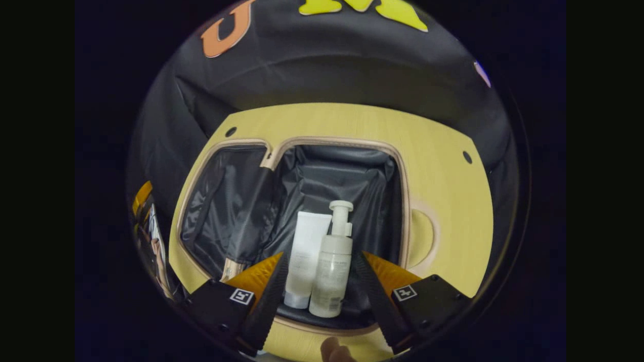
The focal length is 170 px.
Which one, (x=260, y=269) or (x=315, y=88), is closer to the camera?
(x=260, y=269)

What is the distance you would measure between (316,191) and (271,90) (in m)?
0.531

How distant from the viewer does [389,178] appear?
0.296 m

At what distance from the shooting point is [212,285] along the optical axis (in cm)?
6.2

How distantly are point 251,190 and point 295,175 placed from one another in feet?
0.351

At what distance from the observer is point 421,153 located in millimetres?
369

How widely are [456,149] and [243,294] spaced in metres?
0.553

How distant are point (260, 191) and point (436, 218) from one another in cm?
34.3

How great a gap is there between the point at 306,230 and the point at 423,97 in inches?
23.27

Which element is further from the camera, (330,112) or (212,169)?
(330,112)

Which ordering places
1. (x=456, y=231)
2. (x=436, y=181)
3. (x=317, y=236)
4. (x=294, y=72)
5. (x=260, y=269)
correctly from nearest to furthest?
(x=260, y=269) < (x=317, y=236) < (x=456, y=231) < (x=436, y=181) < (x=294, y=72)

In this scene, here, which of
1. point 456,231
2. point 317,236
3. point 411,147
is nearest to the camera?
point 317,236

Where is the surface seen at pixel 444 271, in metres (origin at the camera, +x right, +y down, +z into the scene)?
(0.246, 0.192, 0.216)

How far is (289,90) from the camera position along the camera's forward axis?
553mm

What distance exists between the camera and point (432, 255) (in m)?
0.242

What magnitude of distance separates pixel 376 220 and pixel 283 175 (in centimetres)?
19.8

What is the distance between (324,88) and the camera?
0.525 m

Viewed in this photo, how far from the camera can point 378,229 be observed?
0.850 feet

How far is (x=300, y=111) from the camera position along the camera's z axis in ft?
1.747

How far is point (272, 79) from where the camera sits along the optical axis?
0.509 m

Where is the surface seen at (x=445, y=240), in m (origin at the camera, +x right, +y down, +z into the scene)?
(0.251, 0.127, 0.252)

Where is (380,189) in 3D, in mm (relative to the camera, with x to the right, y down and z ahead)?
(109, 16, 298)

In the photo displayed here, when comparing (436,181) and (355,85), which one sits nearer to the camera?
(436,181)
